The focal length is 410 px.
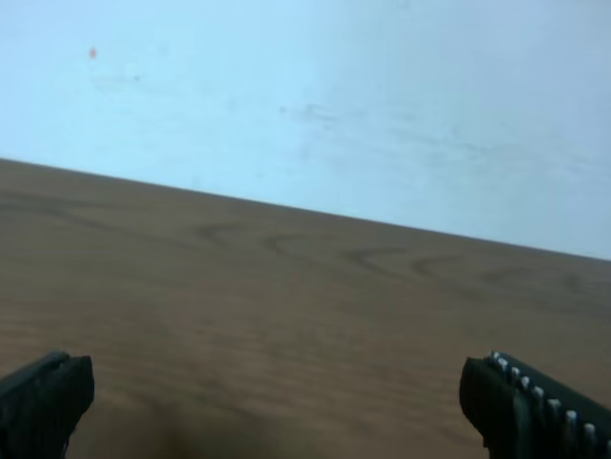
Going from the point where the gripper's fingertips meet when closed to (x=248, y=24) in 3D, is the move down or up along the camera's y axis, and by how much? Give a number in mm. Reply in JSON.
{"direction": "up", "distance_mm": 277}

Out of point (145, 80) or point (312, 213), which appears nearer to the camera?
point (145, 80)

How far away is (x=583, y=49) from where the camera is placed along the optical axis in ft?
1.759

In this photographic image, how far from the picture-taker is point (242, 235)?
53.4cm

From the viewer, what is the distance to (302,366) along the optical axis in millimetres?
382

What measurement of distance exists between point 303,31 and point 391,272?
1.044 feet

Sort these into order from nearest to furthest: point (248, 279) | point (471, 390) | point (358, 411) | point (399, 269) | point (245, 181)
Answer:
point (471, 390) < point (358, 411) < point (248, 279) < point (399, 269) < point (245, 181)

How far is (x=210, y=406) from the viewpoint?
1.069 feet

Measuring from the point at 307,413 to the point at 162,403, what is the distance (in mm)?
118

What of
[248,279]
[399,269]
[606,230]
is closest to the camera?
[248,279]

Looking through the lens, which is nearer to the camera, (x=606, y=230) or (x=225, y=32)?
(x=225, y=32)

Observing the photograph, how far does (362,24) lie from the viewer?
498mm

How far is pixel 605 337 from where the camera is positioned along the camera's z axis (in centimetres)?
54.0

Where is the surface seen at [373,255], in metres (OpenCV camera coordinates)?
(0.091, 0.035, 0.568)

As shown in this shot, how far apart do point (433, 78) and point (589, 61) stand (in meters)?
0.199

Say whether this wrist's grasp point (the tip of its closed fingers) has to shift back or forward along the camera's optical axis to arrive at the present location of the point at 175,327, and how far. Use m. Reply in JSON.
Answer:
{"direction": "forward", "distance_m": 0.288}

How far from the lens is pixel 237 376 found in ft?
1.164

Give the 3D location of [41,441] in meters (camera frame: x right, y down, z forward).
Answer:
(-0.052, 0.042, 0.078)

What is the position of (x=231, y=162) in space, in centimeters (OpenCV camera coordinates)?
(-10.6, -9.4, 58.0)

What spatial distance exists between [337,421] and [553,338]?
1.047 ft

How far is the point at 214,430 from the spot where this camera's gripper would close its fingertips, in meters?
0.254

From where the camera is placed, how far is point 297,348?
0.398 meters

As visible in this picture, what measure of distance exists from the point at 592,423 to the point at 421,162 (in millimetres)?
562

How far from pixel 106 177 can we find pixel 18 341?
0.976 feet

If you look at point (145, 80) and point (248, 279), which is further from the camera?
point (145, 80)

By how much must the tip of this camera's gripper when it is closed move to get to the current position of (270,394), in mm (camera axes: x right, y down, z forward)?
(-23, 106, 254)

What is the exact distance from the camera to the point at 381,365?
408mm
